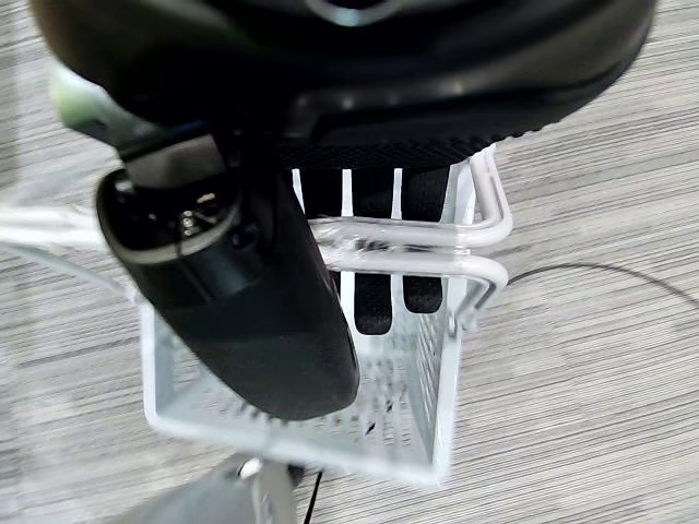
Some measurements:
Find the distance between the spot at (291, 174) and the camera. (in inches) about 3 in
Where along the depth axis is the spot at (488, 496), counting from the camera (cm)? about 56 cm
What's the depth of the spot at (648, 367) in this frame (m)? about 0.58 m
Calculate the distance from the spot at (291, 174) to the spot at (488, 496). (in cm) about 68 cm
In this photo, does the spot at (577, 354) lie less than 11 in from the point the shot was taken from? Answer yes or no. no
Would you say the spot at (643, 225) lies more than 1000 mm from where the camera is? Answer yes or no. no
